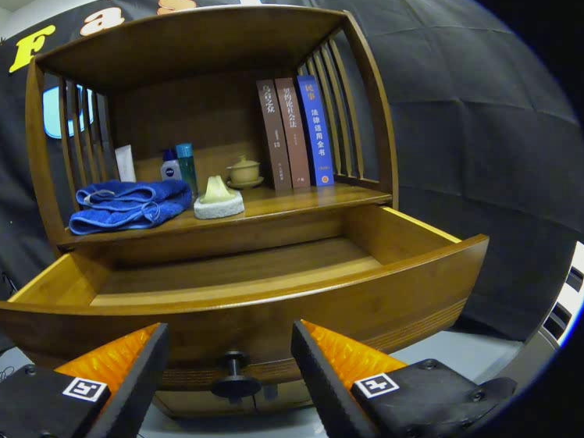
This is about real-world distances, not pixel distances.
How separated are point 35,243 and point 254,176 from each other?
3.859 ft

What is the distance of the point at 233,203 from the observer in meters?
0.357

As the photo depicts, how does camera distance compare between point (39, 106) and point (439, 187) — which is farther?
point (439, 187)

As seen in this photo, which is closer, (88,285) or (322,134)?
(88,285)

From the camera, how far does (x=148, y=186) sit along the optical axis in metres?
0.349

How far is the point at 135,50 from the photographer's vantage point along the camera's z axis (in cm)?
30.4

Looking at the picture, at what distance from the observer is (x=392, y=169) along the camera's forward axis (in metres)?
0.358

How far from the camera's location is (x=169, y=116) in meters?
0.566

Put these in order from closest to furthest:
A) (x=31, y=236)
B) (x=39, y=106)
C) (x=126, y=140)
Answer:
(x=39, y=106) < (x=126, y=140) < (x=31, y=236)

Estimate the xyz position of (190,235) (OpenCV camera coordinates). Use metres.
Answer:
(-0.187, 0.035, 0.444)

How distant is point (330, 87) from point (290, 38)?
0.153m

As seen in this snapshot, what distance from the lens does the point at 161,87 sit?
1.758 ft

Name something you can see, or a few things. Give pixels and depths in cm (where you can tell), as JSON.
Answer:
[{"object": "saucer", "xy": [246, 185], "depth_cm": 57.1}, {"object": "white tube", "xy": [126, 162], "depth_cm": 49.7}, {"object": "white dish", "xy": [218, 200], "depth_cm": 35.7}, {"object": "folded blue towel", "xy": [128, 204], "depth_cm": 33.4}, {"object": "countertop", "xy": [304, 200]}]

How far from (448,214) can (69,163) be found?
1.086 meters

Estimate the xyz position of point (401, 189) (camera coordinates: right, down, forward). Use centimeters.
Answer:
(44.2, -13.3, 94.6)

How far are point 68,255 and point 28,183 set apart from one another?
975mm

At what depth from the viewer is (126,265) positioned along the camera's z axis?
0.428 meters

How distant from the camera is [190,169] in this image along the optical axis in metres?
0.545
